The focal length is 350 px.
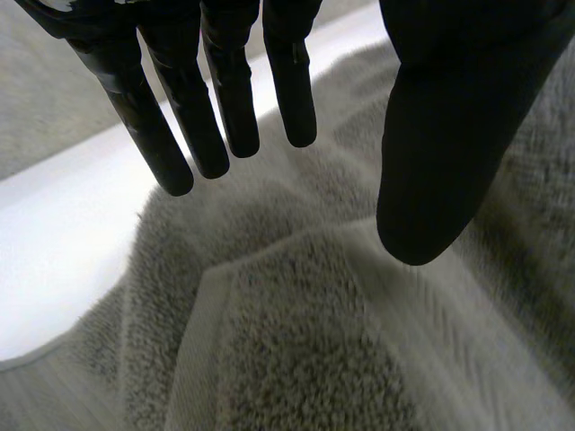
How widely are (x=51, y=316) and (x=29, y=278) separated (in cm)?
6.8

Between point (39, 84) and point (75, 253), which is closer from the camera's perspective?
point (75, 253)

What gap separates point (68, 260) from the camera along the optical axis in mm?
320

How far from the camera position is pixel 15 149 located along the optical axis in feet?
1.647

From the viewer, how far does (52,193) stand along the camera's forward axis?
0.431m

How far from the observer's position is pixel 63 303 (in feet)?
0.917

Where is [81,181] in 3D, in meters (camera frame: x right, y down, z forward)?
(-0.257, -0.046, 0.434)

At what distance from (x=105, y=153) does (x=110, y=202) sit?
13.8cm

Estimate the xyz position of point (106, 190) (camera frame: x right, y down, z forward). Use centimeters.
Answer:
(-20.8, -3.2, 40.1)

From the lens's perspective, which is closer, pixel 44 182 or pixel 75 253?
pixel 75 253

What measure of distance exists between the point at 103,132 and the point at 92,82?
0.075 metres

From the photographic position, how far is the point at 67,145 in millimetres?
537

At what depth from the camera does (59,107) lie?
1.696 ft

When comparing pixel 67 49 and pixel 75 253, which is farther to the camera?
pixel 67 49

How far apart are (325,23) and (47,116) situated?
55.6cm

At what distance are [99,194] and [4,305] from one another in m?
0.148

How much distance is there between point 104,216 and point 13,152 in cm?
26.7

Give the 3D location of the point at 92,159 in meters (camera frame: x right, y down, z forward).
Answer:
(-0.268, -0.081, 0.479)

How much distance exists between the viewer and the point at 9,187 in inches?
18.79

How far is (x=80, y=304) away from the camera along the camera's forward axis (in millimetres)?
274

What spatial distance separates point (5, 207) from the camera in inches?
16.99
